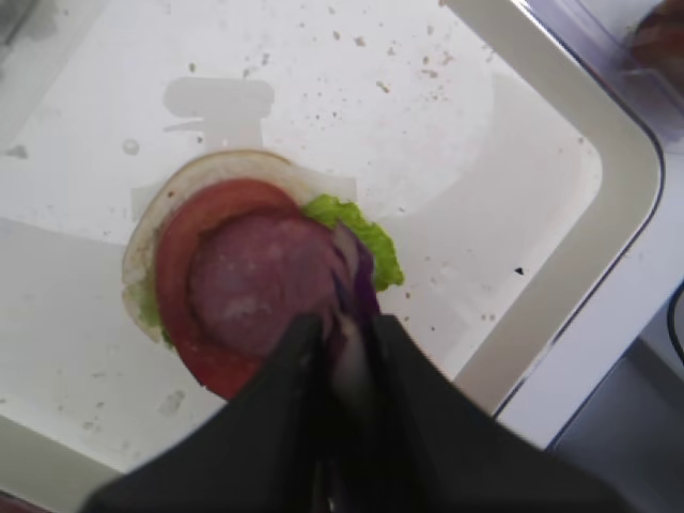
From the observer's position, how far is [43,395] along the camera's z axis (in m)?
0.208

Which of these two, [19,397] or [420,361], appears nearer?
[420,361]

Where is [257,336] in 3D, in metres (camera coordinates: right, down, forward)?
(-0.029, 0.035, 0.176)

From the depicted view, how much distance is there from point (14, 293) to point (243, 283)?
93mm

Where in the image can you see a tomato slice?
[187,241]

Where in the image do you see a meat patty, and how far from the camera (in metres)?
(255, 282), 0.173 metres

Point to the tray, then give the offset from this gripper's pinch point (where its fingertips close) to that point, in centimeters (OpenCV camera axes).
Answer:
(577, 267), offset (10.0, -1.3, 10.7)

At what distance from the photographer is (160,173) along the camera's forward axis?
0.197 metres

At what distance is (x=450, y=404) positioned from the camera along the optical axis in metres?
0.079

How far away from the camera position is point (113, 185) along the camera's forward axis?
19.5 centimetres

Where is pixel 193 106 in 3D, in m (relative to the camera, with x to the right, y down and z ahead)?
(-0.055, -0.046, 0.194)

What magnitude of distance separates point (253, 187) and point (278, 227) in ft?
0.063

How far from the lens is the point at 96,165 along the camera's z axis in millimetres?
192

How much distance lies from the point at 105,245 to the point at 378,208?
0.107 m

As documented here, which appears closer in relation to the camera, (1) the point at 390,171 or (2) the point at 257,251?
(2) the point at 257,251

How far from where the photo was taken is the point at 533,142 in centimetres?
22.5

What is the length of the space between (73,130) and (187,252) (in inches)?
2.43

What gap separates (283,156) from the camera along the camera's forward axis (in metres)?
0.204

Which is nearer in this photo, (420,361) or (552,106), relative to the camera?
(420,361)

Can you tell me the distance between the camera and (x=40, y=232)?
0.194 meters
